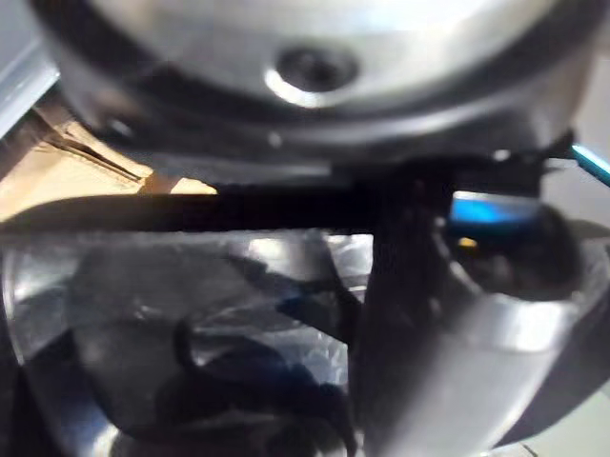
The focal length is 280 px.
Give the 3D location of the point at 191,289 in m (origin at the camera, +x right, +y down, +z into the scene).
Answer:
(-0.060, 0.022, 0.134)

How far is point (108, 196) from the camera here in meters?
0.128

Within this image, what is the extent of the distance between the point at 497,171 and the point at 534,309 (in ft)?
0.076

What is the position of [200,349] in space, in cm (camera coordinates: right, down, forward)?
(-5.8, 5.3, 14.0)

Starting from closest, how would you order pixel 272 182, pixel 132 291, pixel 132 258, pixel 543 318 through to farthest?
pixel 543 318 < pixel 272 182 < pixel 132 258 < pixel 132 291

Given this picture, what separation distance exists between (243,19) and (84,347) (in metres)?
0.186

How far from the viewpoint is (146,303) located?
15.5cm

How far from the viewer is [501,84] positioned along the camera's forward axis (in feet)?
0.131

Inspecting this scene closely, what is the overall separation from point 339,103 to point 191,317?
13.4 centimetres

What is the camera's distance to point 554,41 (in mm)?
37

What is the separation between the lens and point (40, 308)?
0.153m

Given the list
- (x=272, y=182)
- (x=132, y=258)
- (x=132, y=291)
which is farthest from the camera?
(x=132, y=291)

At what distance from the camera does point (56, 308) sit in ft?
0.502

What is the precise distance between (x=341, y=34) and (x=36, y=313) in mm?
209

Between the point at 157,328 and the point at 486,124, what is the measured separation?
175mm

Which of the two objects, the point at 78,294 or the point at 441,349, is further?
the point at 78,294

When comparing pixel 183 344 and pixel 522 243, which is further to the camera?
pixel 183 344

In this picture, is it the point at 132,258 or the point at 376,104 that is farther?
the point at 132,258

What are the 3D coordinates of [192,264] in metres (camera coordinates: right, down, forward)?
(-0.055, 0.009, 0.124)

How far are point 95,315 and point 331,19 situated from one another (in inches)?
7.37

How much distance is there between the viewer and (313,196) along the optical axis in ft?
0.245

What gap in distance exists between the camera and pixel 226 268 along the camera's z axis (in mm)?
123

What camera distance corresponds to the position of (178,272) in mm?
129
